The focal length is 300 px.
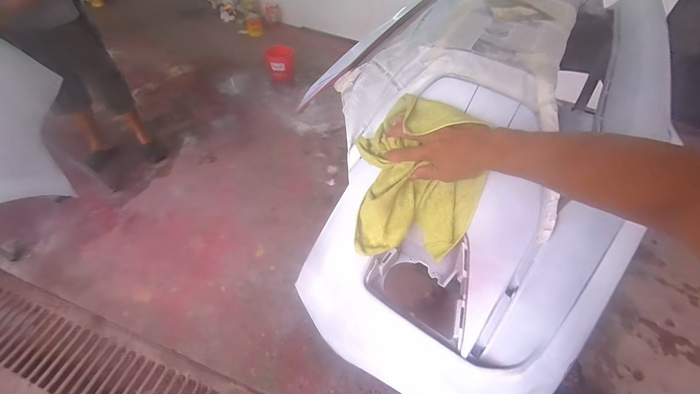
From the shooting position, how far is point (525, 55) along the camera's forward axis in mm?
554

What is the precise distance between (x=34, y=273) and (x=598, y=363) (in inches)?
96.11

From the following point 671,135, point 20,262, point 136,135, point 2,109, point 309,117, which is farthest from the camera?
point 309,117

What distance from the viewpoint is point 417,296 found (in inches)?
52.83

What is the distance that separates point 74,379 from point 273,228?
3.184ft

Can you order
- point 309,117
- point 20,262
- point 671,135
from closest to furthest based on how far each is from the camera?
point 671,135, point 20,262, point 309,117

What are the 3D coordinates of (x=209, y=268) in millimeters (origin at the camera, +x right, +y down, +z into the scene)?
(-684, 348, 1477)

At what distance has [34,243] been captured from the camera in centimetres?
153.7

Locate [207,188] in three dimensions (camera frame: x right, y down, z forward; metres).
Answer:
(-0.830, -0.048, 1.773)

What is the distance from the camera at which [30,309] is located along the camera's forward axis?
135.8 cm

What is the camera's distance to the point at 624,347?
3.908 ft

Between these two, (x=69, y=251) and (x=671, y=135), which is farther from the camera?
(x=69, y=251)

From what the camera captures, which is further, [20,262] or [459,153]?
[20,262]

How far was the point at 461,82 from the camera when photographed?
1.701 ft

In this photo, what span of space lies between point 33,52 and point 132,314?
1.401 metres

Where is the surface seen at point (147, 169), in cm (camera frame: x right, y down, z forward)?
(-137.7, -19.0, 206.9)

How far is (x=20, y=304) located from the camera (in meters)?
1.366

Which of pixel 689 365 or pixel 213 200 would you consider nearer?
pixel 689 365

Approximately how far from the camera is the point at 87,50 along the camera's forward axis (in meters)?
1.609

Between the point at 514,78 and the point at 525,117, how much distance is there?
0.299 feet

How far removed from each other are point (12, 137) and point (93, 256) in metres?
0.596

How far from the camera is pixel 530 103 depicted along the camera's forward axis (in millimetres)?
504

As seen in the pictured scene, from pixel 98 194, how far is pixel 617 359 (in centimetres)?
261.6
